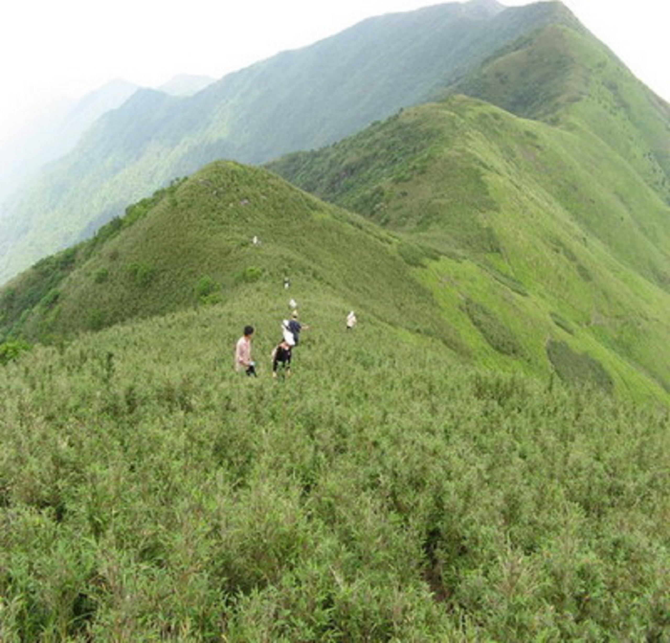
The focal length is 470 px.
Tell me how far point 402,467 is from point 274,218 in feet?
151

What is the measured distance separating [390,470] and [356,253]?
46257 mm

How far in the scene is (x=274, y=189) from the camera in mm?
56094

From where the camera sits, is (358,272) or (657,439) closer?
(657,439)

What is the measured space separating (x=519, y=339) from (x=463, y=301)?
368 inches

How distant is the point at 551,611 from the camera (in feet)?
16.5

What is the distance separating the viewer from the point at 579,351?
69625 mm

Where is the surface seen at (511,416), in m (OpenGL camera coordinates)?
(5.41, -2.91, -14.53)

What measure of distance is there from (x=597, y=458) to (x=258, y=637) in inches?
439

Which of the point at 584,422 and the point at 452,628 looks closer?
the point at 452,628

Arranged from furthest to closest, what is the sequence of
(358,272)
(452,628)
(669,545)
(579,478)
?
(358,272) > (579,478) > (669,545) > (452,628)

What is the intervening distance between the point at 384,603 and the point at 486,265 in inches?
3078

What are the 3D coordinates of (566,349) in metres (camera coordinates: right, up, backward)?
(33.15, -3.95, -67.88)

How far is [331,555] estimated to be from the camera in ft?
18.5

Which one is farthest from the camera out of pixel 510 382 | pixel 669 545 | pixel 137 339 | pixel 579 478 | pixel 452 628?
pixel 137 339

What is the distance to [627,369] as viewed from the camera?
7588 centimetres

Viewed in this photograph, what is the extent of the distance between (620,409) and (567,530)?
13.2m

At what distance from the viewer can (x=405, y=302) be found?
50.5 meters

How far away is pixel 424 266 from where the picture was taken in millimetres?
60094

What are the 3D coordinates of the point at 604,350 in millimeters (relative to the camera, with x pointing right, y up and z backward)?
(43534, -4720, -76750)

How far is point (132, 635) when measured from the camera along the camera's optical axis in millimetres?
3994

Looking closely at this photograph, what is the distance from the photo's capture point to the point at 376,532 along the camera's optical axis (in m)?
6.29

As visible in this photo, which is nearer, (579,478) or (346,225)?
(579,478)
